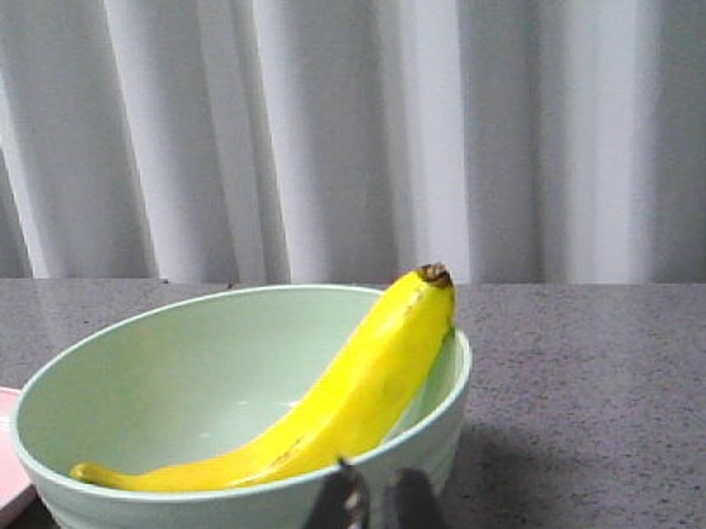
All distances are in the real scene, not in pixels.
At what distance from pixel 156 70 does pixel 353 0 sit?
0.178 m

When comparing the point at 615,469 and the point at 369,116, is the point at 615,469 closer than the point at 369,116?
Yes

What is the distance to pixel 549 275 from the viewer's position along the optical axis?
2.348 feet

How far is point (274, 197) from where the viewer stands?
75.6 cm

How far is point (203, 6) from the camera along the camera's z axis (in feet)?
2.345

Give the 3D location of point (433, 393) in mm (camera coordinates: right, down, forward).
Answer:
(37, 59, 385)

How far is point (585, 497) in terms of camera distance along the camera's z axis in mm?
410

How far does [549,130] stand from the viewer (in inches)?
26.49

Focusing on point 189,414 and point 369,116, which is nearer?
point 189,414

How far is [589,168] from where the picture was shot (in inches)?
26.23

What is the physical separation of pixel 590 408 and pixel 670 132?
253mm

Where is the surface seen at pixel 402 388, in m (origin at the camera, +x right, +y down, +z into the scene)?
(0.022, 0.056, 0.380)

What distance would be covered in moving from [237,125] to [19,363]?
10.49 inches

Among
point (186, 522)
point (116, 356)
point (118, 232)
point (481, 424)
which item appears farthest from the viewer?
point (118, 232)

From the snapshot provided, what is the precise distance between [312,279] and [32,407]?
1.306 ft

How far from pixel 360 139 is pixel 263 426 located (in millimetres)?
330

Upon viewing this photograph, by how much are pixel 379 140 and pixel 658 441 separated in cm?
36.1

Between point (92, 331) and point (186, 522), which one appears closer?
point (186, 522)

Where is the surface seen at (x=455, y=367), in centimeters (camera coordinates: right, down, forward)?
(4.6, 4.6, 37.3)

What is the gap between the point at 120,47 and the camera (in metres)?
0.727

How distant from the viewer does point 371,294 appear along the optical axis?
0.434m

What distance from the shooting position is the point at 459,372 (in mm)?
366

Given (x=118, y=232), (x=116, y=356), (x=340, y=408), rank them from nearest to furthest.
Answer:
(x=340, y=408) → (x=116, y=356) → (x=118, y=232)
